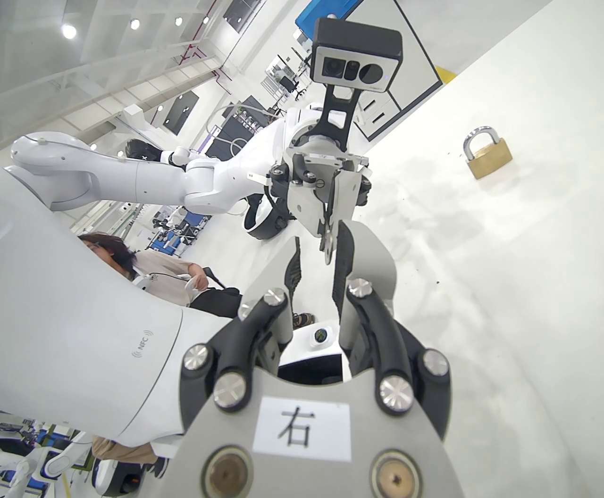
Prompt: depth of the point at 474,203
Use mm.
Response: 273 mm.

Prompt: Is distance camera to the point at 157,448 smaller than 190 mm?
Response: Nope.

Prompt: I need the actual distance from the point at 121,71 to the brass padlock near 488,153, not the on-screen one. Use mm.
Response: 6143 mm.

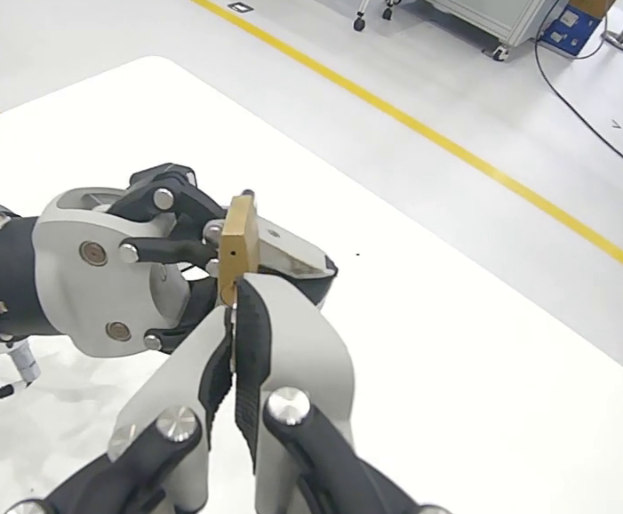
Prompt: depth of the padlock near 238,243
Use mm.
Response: 140 mm.

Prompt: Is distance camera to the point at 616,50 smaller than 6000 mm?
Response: Yep.

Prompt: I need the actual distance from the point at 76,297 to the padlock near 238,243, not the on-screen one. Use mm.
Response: 83 mm.

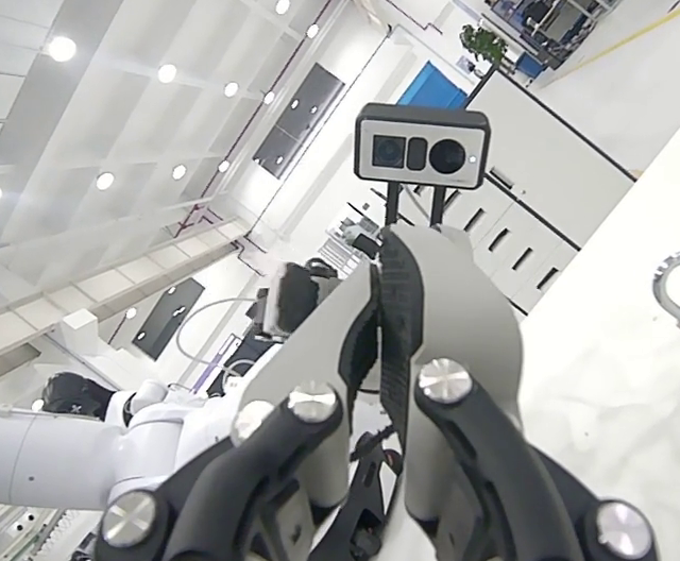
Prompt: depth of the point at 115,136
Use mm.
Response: 5093 mm.

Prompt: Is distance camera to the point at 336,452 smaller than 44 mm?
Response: Nope.

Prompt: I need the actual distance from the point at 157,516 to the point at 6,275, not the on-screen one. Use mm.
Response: 5760 mm.

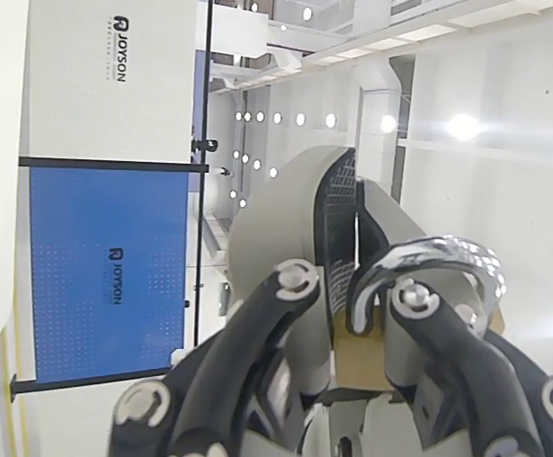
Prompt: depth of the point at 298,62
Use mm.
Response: 7181 mm.

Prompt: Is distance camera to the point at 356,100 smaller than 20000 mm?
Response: Yep.

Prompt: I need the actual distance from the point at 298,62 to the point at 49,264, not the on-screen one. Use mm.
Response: 5417 mm.

